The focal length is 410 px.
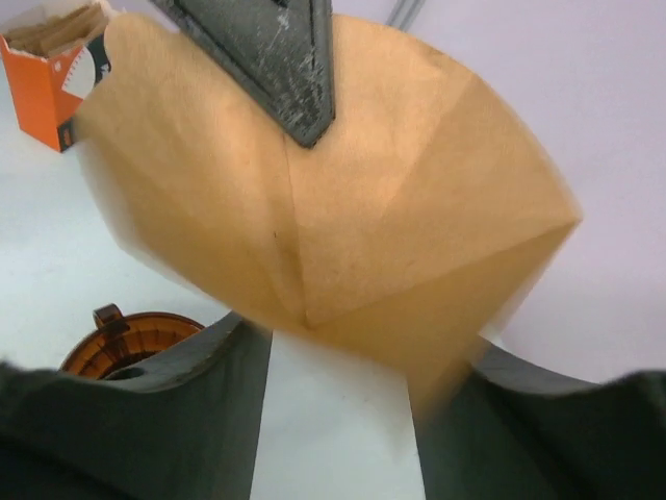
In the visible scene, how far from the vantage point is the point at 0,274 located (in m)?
0.397

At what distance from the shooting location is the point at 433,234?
11.4 cm

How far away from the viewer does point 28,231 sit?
428 millimetres

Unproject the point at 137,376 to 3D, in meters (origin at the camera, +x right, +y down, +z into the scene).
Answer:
(-0.037, 0.023, 0.075)

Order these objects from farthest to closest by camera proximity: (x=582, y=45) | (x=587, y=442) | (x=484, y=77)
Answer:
1. (x=484, y=77)
2. (x=582, y=45)
3. (x=587, y=442)

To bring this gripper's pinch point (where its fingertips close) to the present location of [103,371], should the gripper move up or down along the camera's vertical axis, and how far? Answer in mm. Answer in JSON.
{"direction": "down", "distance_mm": 62}

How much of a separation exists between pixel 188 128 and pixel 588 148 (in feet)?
1.801

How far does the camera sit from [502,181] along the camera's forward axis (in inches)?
4.07

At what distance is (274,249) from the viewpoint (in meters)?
0.127

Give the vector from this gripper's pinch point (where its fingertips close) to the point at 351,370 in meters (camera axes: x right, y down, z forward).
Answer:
(0.018, 0.128, 0.352)

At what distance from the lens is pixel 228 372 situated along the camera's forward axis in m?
0.091

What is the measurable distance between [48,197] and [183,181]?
443 millimetres

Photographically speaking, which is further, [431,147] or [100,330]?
[100,330]

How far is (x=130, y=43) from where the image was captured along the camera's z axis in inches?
4.18

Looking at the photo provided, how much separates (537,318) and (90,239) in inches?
23.66

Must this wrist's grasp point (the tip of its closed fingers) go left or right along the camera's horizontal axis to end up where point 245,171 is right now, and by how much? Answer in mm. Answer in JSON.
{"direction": "left", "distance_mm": 26}

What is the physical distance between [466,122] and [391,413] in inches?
17.75

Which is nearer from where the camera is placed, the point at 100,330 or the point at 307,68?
the point at 307,68

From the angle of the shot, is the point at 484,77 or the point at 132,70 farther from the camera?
the point at 484,77

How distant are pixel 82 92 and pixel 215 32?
0.467m

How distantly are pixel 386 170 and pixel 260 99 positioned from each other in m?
0.040

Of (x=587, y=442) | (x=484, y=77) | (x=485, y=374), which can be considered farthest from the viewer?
(x=484, y=77)

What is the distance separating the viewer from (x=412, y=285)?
0.118 meters

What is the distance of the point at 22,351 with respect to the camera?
372 millimetres

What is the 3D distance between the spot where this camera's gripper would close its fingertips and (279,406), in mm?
336

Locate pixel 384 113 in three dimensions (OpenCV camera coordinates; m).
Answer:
(0.013, -0.039, 0.115)

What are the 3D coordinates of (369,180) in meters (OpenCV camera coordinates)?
(0.010, -0.021, 0.120)
